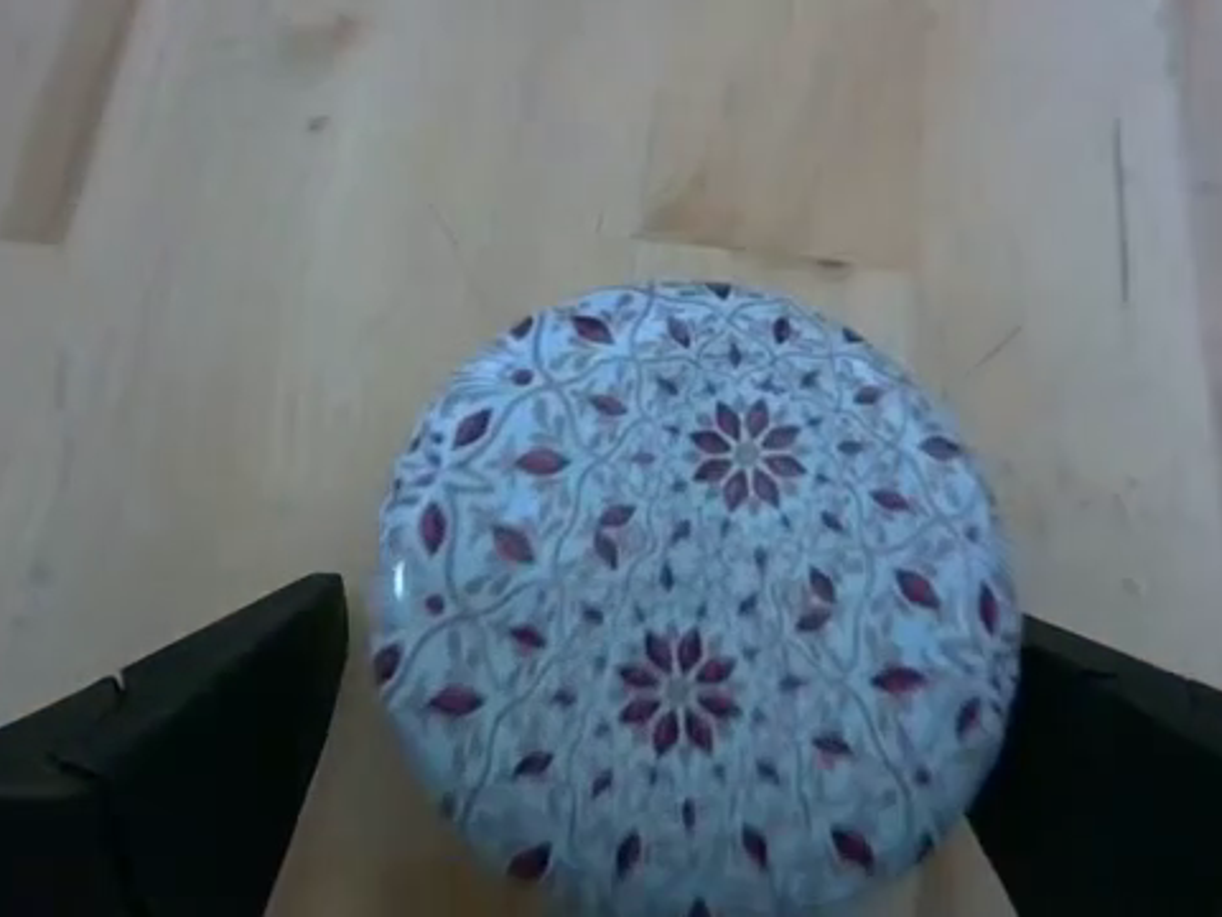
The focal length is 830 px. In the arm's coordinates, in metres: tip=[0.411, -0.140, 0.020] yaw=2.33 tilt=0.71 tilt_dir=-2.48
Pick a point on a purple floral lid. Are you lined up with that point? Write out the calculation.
Purple floral lid: at (698, 622)
Spot straight below the gripper: (625, 611)
Offset right in the picture ≈ 0.002 m
Offset up in the picture ≈ -0.007 m
Picture right, in the arm's axes = (cos(yaw), sin(yaw)) = (cos(2.33), sin(2.33)) = (-0.688, 0.725)
Picture up, in the arm's axes = (-sin(yaw), cos(yaw)) = (-0.725, -0.688)
Move = offset right × picture right + offset up × picture up = 0.002 × (-0.688, 0.725) + (-0.007) × (-0.725, -0.688) = (0.004, 0.006) m
New position = tip + move = (0.411, -0.140) + (0.004, 0.006) = (0.415, -0.134) m
Distance to move = √(0.004² + 0.006²) = 0.007 m
Lined up (within 0.02 m)? 0.007 < 0.02, so yes
